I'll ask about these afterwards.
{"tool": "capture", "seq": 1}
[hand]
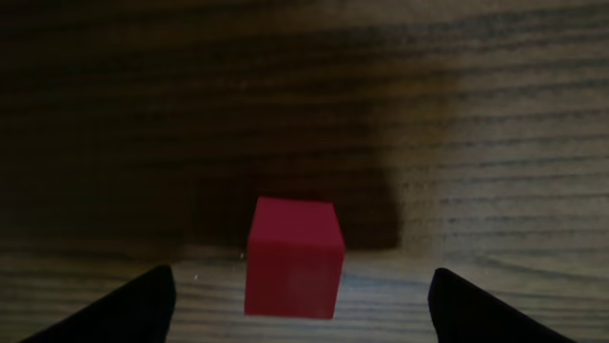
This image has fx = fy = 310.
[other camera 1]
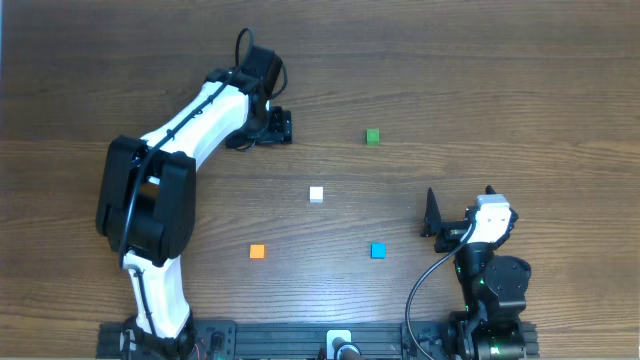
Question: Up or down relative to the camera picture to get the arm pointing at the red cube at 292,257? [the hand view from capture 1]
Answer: Up

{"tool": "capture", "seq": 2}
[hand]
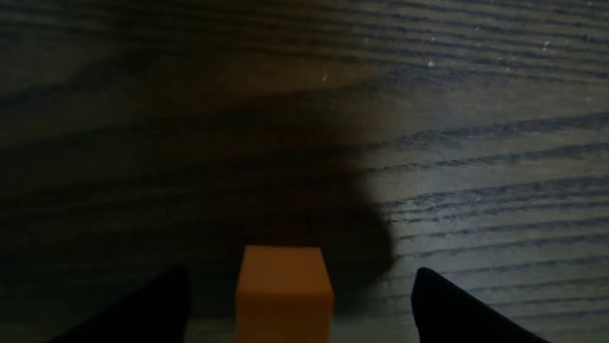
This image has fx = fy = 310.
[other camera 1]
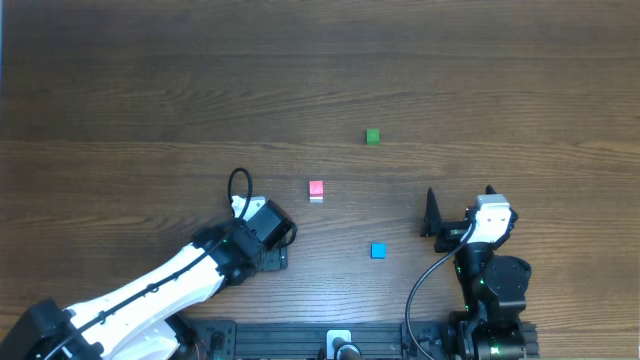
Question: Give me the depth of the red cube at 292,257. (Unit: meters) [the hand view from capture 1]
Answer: About 0.078 metres

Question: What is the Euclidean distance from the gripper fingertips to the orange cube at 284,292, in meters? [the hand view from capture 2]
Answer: About 0.020 metres

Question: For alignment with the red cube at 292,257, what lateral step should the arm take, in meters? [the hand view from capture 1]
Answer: 0.001 metres left

